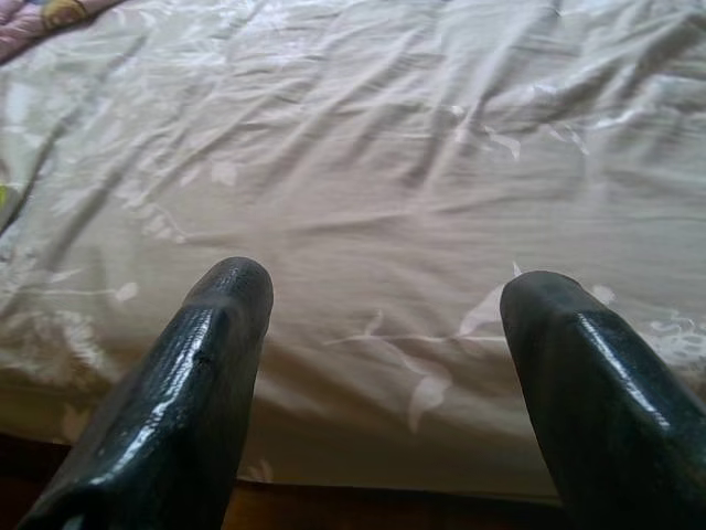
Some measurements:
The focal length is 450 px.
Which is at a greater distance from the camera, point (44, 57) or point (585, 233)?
point (44, 57)

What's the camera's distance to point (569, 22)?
480 mm

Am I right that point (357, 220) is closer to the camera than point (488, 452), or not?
no

